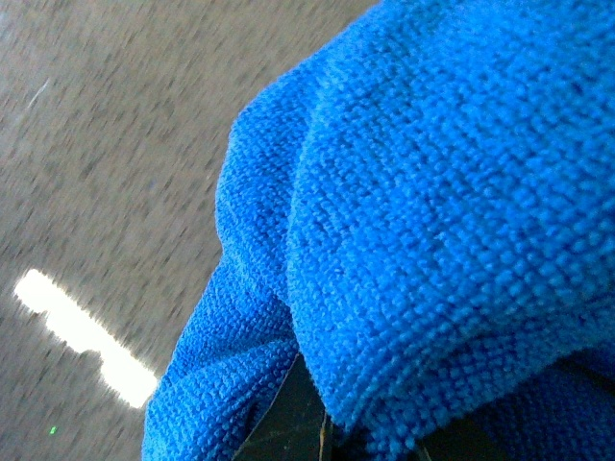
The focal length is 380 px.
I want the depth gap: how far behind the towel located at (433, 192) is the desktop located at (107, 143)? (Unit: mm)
106
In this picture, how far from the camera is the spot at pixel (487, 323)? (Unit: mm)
54
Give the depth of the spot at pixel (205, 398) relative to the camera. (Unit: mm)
77
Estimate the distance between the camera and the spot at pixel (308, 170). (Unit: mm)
66
